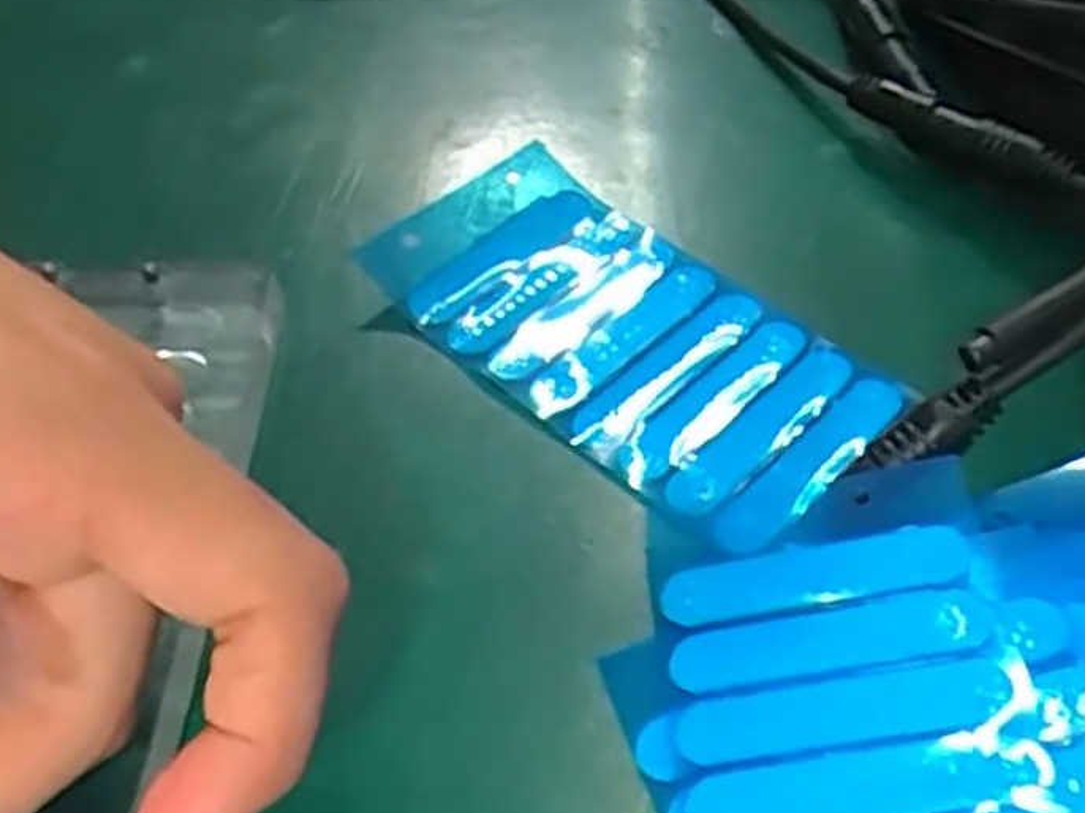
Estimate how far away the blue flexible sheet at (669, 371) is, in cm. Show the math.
Endpoints: (409, 214), (829, 492)
True span ≈ 10.4 cm
Span in the image = √((829 - 409)² + (492 - 214)²) = 504 px
Focal length ≈ 1220 px
Distance = focal length × true span / span in the image = 1220 × 10.4 / 504 = 25.2 cm
